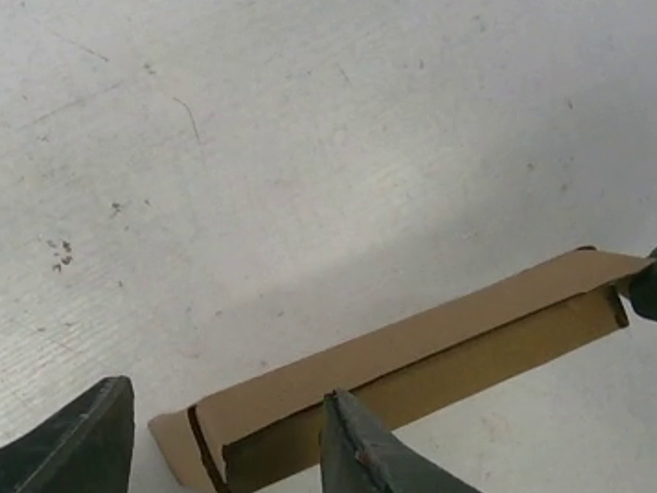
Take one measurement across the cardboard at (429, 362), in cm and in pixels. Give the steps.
Real size ≈ 14.9 cm
Edges: (172, 468), (618, 286)
Apparent size = √((618 − 172)² + (468 − 286)²) = 482 px
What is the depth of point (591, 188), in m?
0.314
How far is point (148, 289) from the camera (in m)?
0.264
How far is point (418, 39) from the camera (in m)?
0.306
